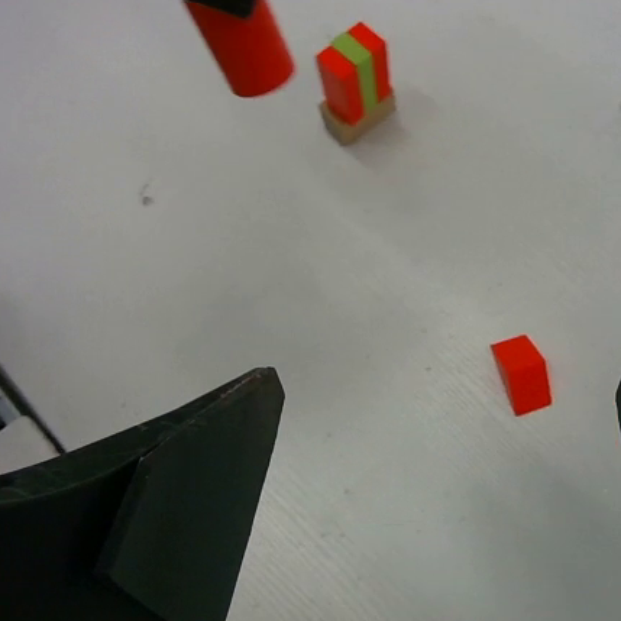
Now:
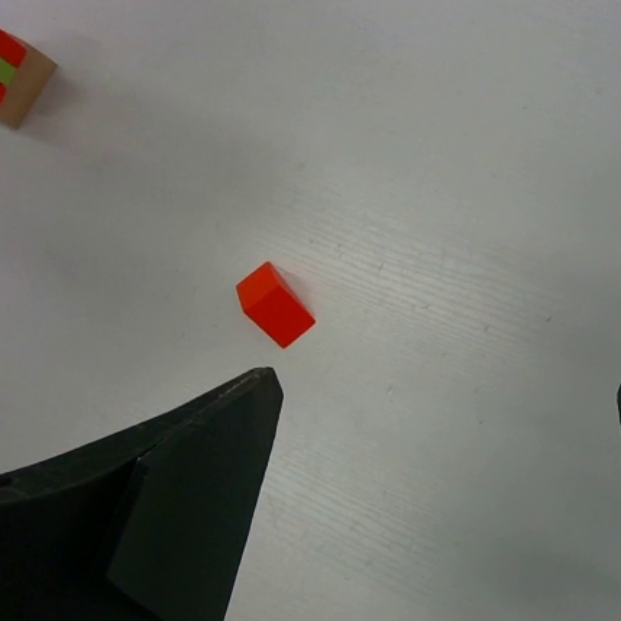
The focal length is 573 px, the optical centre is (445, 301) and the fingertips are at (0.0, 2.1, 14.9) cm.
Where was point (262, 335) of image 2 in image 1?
[503, 398]
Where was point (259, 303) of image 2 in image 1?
[507, 369]
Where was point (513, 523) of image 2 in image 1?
out of view
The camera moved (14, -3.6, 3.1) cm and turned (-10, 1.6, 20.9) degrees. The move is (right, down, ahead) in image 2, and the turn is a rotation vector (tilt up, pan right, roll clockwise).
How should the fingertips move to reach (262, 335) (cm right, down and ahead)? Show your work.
In image 1: (503, 398)
Lens distortion: small
Without the rotation = (503, 398) rotated by (10, -1.6, -20.9) degrees = (499, 275)
Shift in x = 499 - 262 = 237 px
Pixels from centre = 499 - 445 = 54 px
Depth = (focal length * move right - pixels from centre * move ahead) / shift = (573 * 14 - 54 * 3.1) / 237 = (8022 - 167.4) / 237 = 7854.6 / 237 = 33.1 cm
Right of the camera = (x - centre x) * depth / focal length = (262 - 445) * 33.1 / 573 = -10.6 cm
Down from the camera = (y - centre y) * depth / focal length = (335 - 301) * 33.1 / 573 = 2.0 cm
Offset = (right, down, depth) - fingertips = (-10.6, 2.0, 33.1) - (0.0, 2.1, 14.9) = (-10.6, -0.1, 18.2) cm
If I closed now, would that point be between the fingertips? no
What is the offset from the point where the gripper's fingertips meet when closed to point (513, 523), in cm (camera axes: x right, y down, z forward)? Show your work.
In image 1: out of view, so can't triangulate
Depth ≈ 31.2 cm
Right of the camera = (x - centre x) * depth / focal length = (513 - 445) * 31.2 / 573 = 3.7 cm
Down from the camera = (y - centre y) * depth / focal length = (523 - 301) * 31.2 / 573 = 12.1 cm
Offset = (right, down, depth) - fingertips = (3.7, 12.1, 31.2) - (0.0, 2.1, 14.9) = (3.7, 10.0, 16.3) cm
If I closed now, would that point be between the fingertips? no
